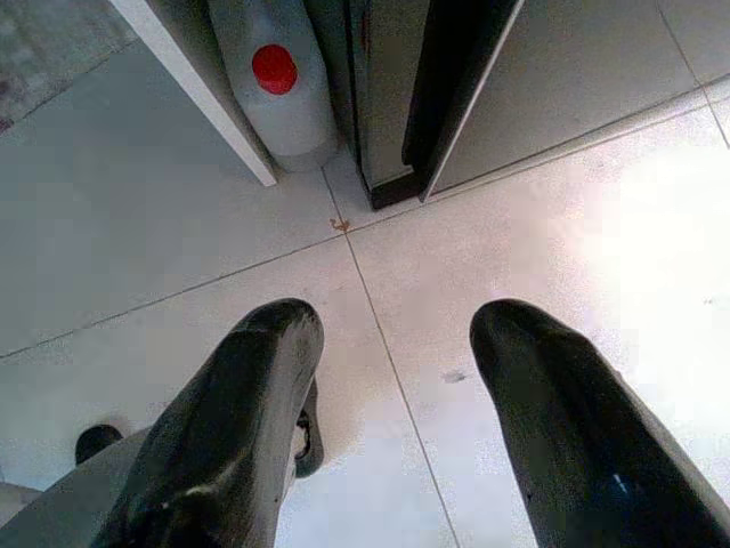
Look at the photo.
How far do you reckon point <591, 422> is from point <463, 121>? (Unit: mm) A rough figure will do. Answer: 337
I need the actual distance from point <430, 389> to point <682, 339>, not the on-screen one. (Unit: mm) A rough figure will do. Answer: 373
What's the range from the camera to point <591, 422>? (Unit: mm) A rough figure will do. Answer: 62
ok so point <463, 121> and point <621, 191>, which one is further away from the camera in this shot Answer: point <621, 191>
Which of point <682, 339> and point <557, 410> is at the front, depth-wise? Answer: point <557, 410>
